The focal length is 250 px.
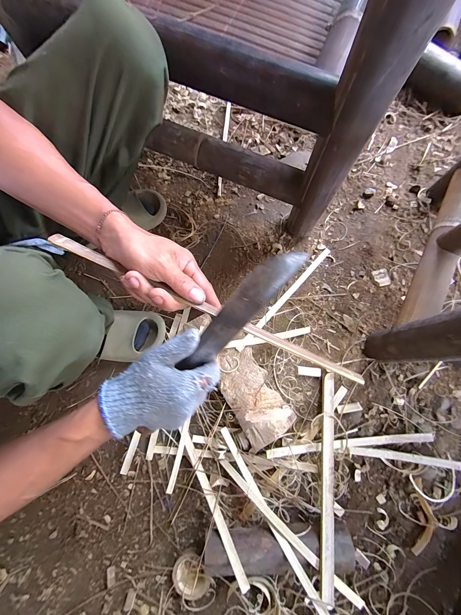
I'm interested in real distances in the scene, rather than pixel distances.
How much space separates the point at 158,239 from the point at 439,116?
90.6 centimetres

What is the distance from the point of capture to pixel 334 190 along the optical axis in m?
0.459

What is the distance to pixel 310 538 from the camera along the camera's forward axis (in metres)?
0.467

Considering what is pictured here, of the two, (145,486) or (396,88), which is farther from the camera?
(145,486)

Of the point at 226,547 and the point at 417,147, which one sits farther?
the point at 417,147

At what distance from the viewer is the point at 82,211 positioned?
0.277 metres

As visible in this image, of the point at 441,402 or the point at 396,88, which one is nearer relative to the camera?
the point at 396,88

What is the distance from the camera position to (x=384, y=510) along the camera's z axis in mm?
517

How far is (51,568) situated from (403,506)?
0.714 m

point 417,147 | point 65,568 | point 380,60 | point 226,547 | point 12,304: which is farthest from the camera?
point 417,147

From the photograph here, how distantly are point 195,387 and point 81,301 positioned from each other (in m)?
0.149

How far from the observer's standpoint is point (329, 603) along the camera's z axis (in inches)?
16.70

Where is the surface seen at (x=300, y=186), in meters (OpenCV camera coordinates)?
(0.133, -0.232, 0.488)

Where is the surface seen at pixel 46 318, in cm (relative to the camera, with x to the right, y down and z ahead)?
(-14.3, 0.9, 19.7)

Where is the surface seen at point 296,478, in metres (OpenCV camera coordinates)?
(0.132, 0.340, 0.507)

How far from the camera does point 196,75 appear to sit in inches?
14.56

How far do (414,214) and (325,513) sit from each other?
719 millimetres

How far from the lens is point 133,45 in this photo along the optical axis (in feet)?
0.918

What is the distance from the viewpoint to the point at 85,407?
11.95 inches

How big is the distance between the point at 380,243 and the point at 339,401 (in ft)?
1.356

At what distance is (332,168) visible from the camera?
0.401 m

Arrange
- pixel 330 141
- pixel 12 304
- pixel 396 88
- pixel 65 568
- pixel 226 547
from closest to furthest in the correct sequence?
pixel 12 304, pixel 396 88, pixel 330 141, pixel 226 547, pixel 65 568

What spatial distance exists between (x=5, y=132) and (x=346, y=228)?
0.669 m
